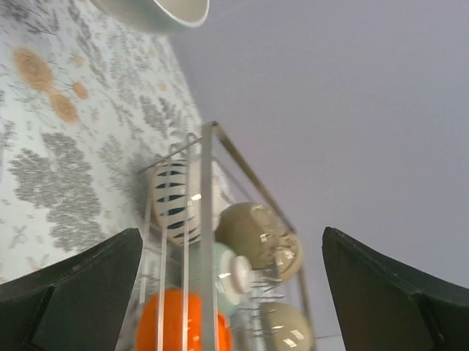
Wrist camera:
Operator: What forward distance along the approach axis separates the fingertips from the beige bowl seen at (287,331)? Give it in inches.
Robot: 2.8 in
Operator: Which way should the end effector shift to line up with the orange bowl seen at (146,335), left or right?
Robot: Left
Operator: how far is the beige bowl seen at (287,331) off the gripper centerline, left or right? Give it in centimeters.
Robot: 8.1 cm to the right
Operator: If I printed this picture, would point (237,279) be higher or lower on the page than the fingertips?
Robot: Lower
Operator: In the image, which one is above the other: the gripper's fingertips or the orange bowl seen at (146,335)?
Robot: The gripper's fingertips
